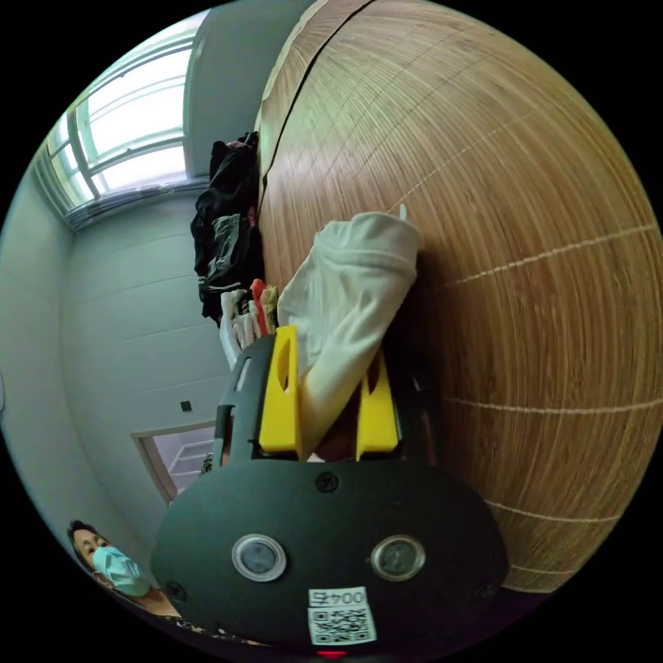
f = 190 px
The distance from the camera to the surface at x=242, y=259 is 26 inches.
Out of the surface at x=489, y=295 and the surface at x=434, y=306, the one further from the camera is the surface at x=434, y=306.
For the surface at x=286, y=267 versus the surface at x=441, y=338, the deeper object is the surface at x=286, y=267.
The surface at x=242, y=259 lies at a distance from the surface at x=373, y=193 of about 27 inches.
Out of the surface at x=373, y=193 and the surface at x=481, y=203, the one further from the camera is the surface at x=373, y=193.
